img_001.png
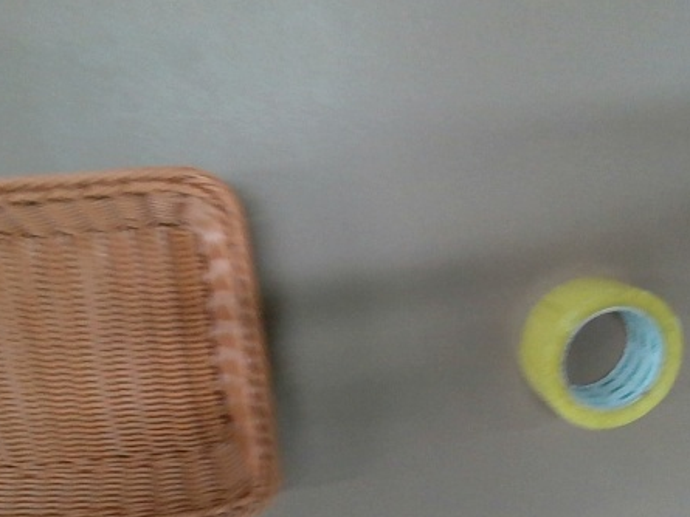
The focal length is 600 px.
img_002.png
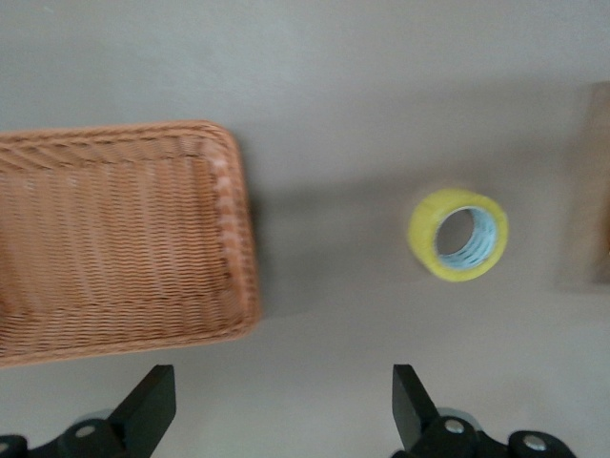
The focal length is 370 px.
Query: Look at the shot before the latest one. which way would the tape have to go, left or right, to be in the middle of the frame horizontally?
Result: left
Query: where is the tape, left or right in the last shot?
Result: right
